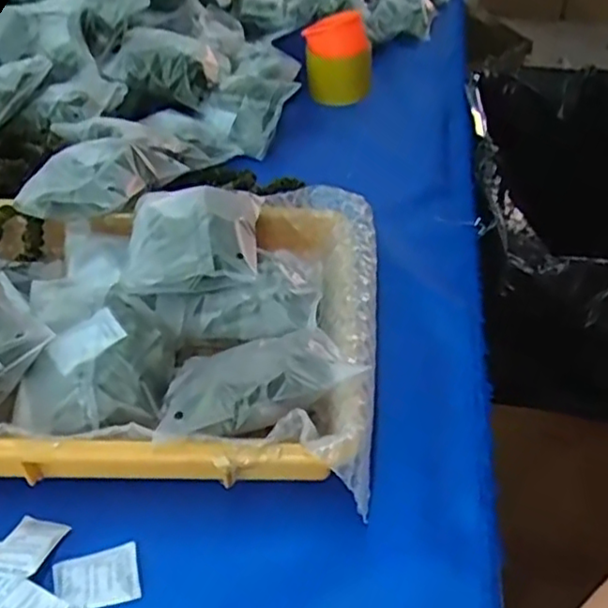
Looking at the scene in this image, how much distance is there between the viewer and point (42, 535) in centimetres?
38.9

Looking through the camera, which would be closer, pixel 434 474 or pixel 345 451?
pixel 345 451

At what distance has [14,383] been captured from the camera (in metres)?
0.42

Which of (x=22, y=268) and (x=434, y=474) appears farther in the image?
(x=22, y=268)

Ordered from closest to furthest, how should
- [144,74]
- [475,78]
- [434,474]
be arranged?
[434,474] → [144,74] → [475,78]

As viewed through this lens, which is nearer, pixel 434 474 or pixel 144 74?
pixel 434 474

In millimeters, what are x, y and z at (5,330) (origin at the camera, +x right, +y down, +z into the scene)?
(-184, 16, 413)

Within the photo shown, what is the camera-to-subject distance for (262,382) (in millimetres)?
389

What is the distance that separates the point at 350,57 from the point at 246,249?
1.442ft

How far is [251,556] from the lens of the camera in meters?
0.38

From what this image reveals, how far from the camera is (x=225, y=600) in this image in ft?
1.20

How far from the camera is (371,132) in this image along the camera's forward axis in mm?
804

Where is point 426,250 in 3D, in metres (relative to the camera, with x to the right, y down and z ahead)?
(0.113, -0.050, 0.615)

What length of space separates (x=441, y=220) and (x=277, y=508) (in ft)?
1.17

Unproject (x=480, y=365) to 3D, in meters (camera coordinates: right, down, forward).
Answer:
(0.126, 0.044, 0.476)

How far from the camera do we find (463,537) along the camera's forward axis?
0.38 m

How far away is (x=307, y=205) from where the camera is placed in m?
0.57

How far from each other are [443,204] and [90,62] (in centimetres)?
42.3

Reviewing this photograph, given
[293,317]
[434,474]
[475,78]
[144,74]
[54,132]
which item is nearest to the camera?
[434,474]

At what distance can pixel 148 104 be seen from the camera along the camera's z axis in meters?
0.80

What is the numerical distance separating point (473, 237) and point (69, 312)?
359 millimetres

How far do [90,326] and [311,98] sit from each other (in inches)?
20.63

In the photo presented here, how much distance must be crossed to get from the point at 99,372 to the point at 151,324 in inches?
1.82
